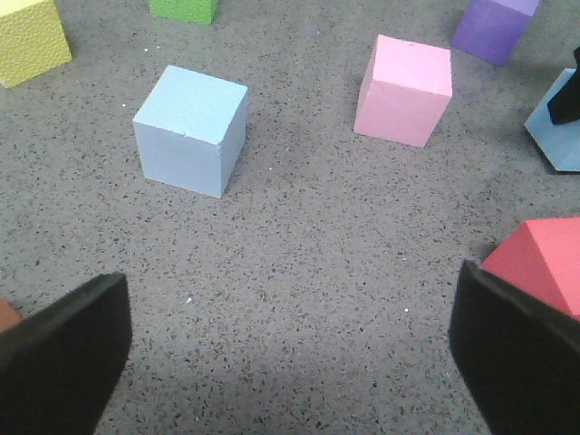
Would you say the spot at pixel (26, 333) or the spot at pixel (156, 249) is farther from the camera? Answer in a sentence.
Measured from the camera, the farther of the spot at pixel (26, 333) and the spot at pixel (156, 249) is the spot at pixel (156, 249).

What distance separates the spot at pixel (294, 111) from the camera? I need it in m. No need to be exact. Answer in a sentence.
The depth at the spot at pixel (294, 111) is 0.39 meters.

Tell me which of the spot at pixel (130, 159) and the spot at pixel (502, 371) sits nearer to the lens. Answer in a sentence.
Looking at the spot at pixel (130, 159) and the spot at pixel (502, 371), the camera sits closer to the spot at pixel (502, 371).

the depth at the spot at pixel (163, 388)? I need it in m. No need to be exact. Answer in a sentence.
The spot at pixel (163, 388) lies at roughly 0.25 meters from the camera.

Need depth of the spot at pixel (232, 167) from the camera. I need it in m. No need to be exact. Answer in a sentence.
The spot at pixel (232, 167) sits 0.34 meters from the camera.

